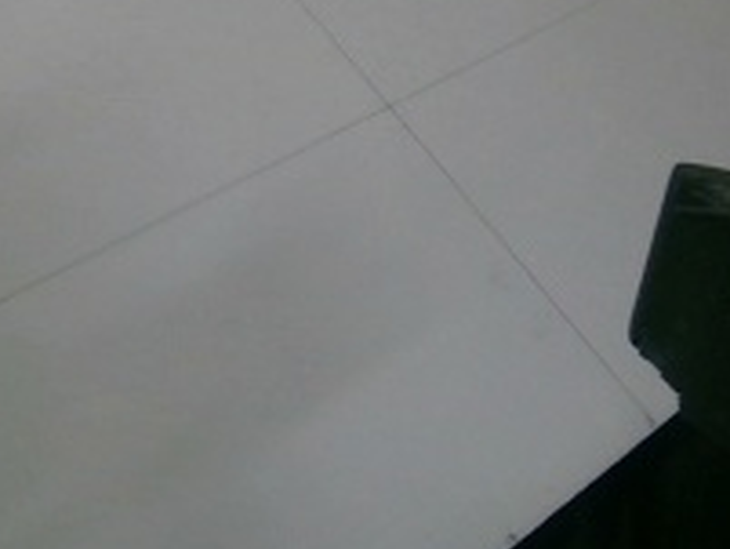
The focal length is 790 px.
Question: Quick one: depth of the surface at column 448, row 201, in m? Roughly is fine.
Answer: 0.22 m or so.

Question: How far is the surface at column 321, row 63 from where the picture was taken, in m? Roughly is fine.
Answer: I'd say 0.23 m.

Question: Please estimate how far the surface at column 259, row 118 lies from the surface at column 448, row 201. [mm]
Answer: approx 56 mm

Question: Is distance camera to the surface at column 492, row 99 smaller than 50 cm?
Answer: Yes.

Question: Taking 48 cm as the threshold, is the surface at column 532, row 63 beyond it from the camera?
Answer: No.

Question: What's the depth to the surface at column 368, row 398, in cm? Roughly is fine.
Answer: Somewhere near 19 cm.

